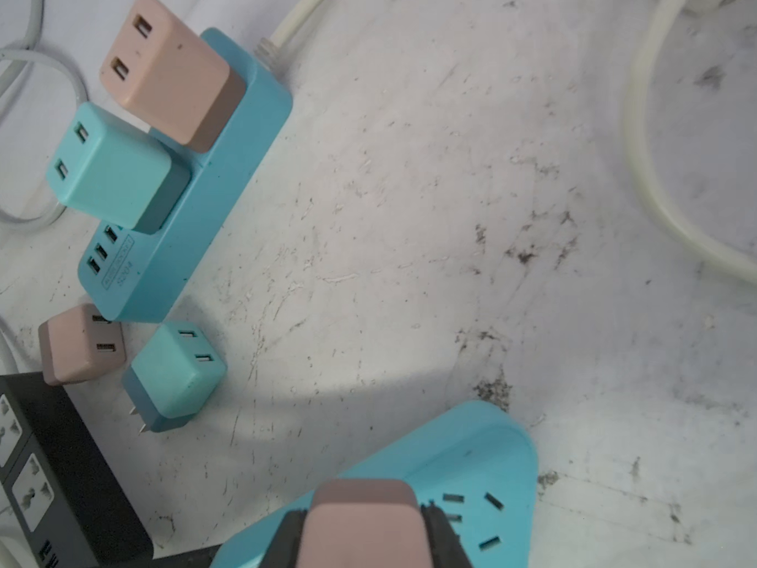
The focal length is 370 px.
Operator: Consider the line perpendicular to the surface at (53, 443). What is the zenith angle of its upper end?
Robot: 86 deg
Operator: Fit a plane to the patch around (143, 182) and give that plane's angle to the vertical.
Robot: 3 deg
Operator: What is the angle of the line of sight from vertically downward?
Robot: 21 deg
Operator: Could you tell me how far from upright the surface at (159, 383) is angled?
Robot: 87 deg
